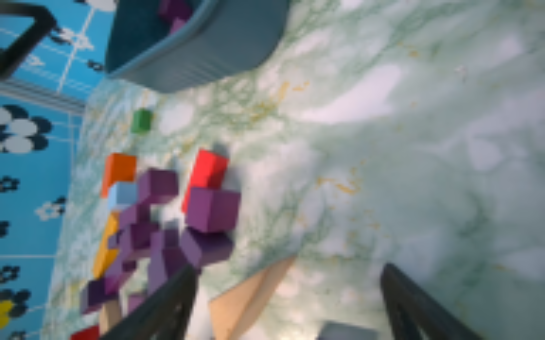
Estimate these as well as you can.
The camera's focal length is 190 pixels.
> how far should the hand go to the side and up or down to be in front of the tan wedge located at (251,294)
18 millimetres to the left, 19 millimetres down.
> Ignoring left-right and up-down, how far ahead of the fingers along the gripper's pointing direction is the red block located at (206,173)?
85 millimetres.
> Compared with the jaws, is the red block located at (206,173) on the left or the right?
Left.
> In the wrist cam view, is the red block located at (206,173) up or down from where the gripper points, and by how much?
7 millimetres up.
